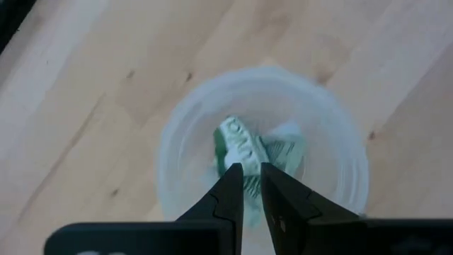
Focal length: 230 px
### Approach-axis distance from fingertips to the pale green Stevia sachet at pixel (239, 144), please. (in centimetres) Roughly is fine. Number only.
4

